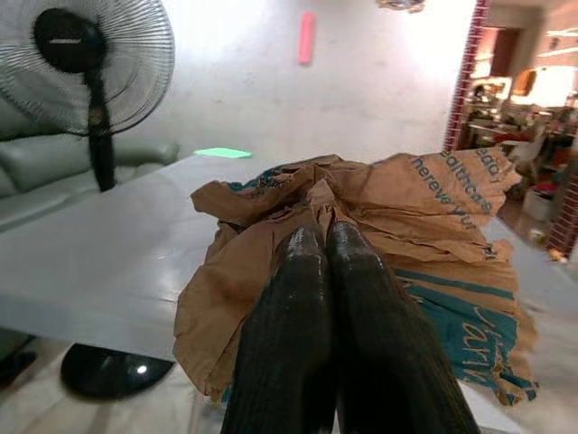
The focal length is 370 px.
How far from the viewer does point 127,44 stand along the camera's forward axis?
83.2 cm

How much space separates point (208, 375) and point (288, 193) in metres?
0.06

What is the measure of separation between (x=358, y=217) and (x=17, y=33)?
90.6cm

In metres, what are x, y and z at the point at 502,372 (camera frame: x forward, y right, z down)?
(0.104, 0.061, 0.046)

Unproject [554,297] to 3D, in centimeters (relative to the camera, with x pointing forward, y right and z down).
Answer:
(42.2, 30.7, 9.6)

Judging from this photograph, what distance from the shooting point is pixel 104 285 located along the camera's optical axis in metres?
0.38

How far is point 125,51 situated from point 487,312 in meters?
0.94

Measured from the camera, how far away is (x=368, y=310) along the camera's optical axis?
62mm

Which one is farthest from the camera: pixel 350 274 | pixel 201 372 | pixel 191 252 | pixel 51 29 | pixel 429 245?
pixel 51 29

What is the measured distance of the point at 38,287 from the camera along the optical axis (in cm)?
37.4

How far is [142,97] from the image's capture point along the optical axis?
2.868 ft

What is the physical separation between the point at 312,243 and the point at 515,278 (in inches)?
3.23

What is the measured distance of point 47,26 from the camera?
750mm

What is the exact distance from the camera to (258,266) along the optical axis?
10.9 centimetres

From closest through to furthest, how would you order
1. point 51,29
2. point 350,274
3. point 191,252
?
point 350,274, point 191,252, point 51,29

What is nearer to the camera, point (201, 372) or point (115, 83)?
point (201, 372)

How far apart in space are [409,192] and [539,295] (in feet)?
1.33

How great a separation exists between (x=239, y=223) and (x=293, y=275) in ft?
0.22

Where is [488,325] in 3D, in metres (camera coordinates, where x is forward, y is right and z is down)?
(0.109, 0.059, 0.033)

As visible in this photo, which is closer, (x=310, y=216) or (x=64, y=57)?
(x=310, y=216)

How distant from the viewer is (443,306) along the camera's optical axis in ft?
0.37

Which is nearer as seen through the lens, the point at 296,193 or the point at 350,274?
the point at 350,274

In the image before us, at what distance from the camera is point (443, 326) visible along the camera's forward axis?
0.11 metres
